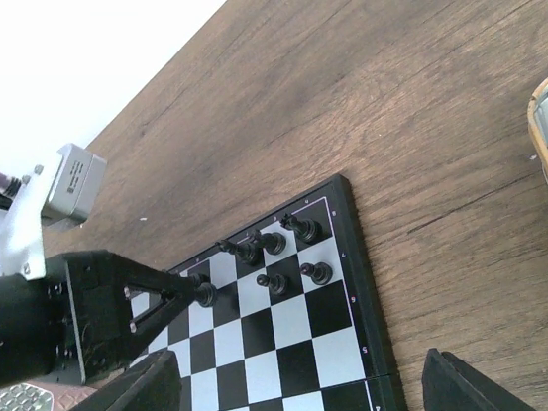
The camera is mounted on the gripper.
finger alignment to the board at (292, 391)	4 millimeters to the left and 130 millimeters down
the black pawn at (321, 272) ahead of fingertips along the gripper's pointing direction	151 millimeters
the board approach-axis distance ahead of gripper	117 millimeters
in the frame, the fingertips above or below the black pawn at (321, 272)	below
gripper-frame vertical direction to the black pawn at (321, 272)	down
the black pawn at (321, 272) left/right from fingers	14 millimeters to the right
